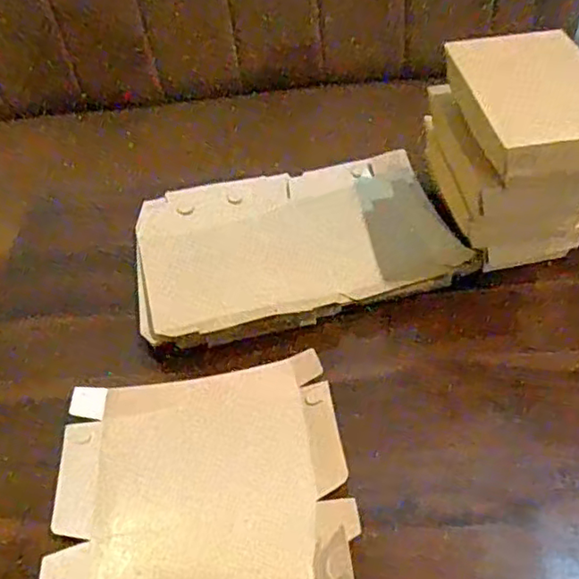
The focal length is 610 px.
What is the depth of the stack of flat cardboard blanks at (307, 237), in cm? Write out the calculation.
Edge pixels: (138, 322), (481, 259)
Actual size ≈ 38.5 cm
Size in pixels = √((481 − 138)² + (322 − 259)²) = 349 px
Distance = focal length × actual size ÷ size in pixels = 610 × 38.5 ÷ 349 = 67.3 cm
